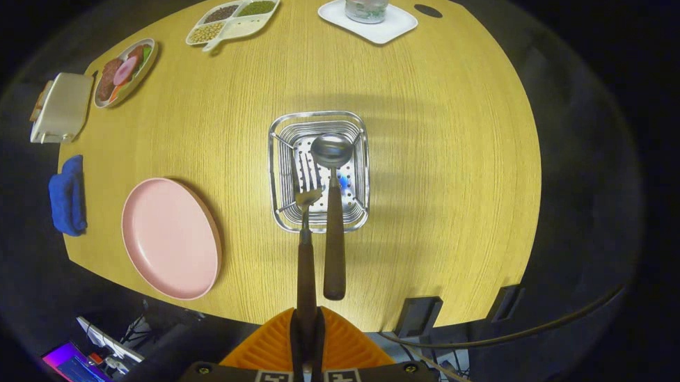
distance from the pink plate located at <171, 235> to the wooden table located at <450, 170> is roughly 41.3 cm
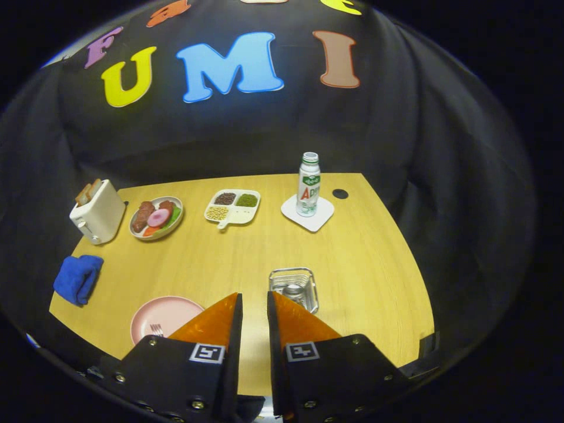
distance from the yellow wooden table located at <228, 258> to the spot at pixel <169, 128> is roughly 62.1 cm
